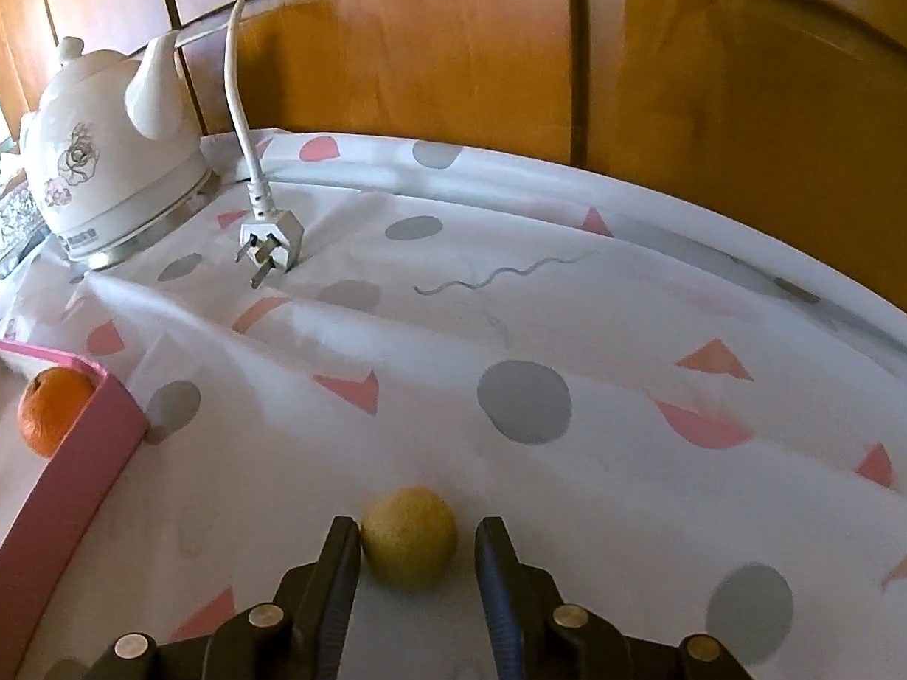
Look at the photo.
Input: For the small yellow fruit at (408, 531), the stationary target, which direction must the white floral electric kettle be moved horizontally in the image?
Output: right
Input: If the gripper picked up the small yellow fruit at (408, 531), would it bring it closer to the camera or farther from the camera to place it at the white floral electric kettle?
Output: farther
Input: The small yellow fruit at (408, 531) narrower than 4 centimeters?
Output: yes
